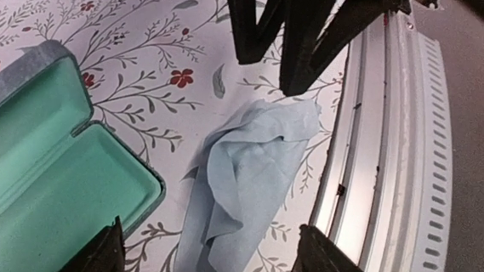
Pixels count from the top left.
**Question:** How far to the side of the end effector does the cloth located at 250,159 lie? Round it.
**Answer:** Right: 1 inch

**Question:** How far away along the pointing direction is the cloth located at 250,159 from the gripper fingertips? Round it.
**Answer:** Approx. 3 inches

